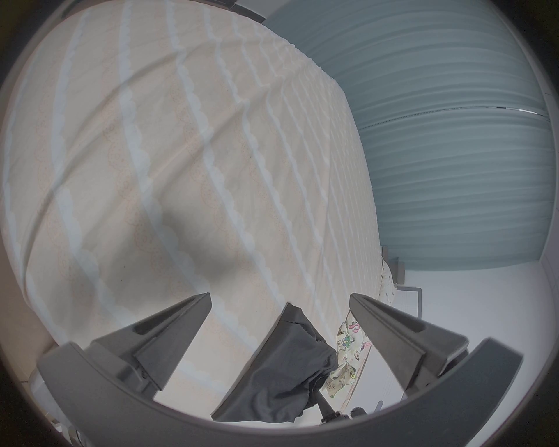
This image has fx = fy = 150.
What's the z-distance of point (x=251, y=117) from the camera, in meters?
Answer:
Roughly 0.193 meters from the viewpoint.
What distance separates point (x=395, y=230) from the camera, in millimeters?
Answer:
I'd say 1397 millimeters.
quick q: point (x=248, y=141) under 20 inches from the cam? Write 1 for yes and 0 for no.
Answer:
1
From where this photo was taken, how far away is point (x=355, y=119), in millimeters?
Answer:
It's 1087 millimeters away.
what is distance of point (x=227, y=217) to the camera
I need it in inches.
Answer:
About 6.5 inches.
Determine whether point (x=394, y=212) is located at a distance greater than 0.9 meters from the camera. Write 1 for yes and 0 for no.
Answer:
1
